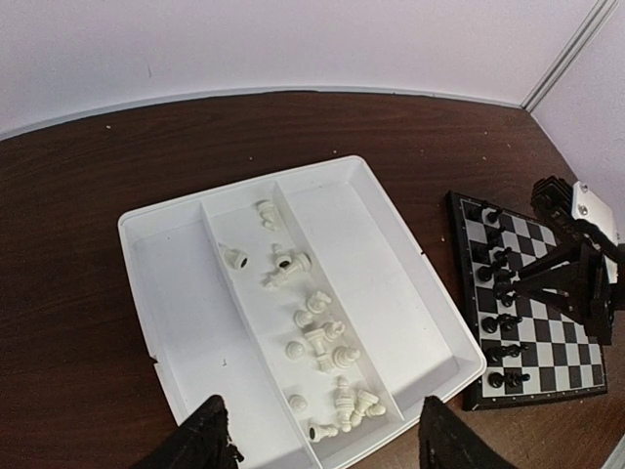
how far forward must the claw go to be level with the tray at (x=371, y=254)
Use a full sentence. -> The tray at (x=371, y=254) lies ahead of the gripper tips, along the gripper axis, by 25.4 cm.
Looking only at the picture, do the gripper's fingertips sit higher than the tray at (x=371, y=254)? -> No.
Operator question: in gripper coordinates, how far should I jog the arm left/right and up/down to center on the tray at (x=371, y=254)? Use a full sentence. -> The sideways and vertical offset from the gripper's axis to the tray at (x=371, y=254) is 5.1 cm right and 6.8 cm down.
